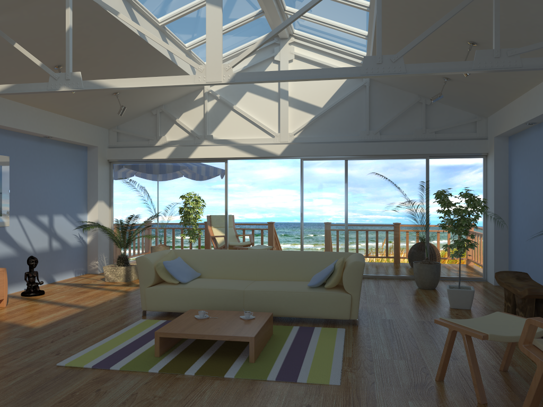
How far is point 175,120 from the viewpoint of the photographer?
27.2 feet

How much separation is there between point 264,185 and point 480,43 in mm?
10103

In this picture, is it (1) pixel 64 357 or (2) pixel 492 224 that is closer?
(1) pixel 64 357

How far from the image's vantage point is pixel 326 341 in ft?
13.4

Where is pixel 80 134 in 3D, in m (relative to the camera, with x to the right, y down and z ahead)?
(-3.09, -1.11, 7.61)

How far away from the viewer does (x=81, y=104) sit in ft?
23.0

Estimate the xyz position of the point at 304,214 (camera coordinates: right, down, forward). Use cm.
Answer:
(55, 18, 785)

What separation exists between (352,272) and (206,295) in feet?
4.99

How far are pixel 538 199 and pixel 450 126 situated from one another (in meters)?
2.04

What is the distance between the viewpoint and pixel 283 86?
7.88m

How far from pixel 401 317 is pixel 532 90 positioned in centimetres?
303

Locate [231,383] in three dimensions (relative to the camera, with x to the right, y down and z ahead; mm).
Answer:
(-266, 1216, 3166)

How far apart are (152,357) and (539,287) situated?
11.5ft

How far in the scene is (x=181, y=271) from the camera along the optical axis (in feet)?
16.9

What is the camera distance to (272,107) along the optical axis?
7.98m

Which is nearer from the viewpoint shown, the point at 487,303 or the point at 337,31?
the point at 487,303

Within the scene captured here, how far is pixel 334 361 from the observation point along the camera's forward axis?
358cm

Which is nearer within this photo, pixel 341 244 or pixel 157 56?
pixel 157 56

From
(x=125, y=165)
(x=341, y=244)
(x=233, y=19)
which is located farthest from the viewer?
(x=125, y=165)

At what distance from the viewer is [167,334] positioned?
3.66 metres

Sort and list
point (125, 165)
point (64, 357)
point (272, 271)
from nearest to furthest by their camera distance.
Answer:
point (64, 357), point (272, 271), point (125, 165)

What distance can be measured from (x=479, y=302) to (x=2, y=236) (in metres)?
6.15

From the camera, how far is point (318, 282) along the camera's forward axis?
4730 millimetres
